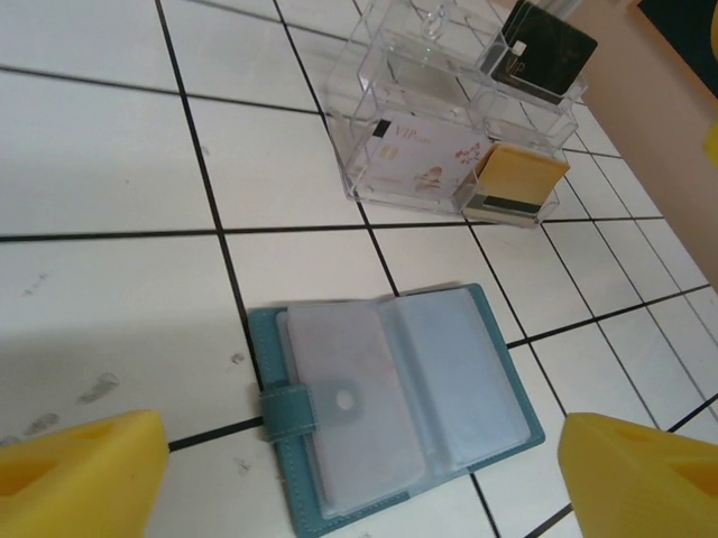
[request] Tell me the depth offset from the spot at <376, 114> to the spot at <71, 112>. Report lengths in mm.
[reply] -45 mm
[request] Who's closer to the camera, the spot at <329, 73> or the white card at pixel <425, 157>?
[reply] the white card at pixel <425, 157>
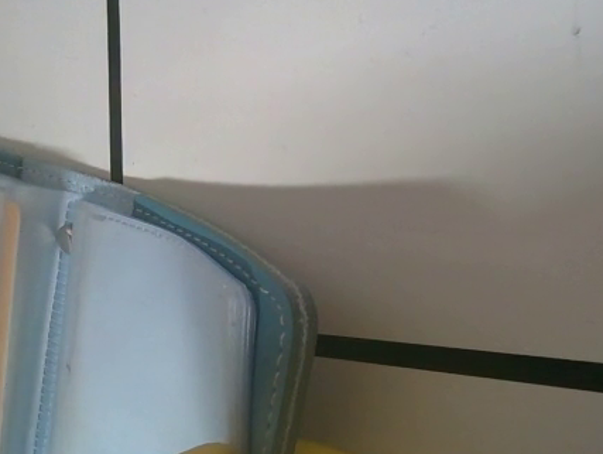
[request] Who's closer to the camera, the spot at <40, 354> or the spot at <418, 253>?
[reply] the spot at <418, 253>
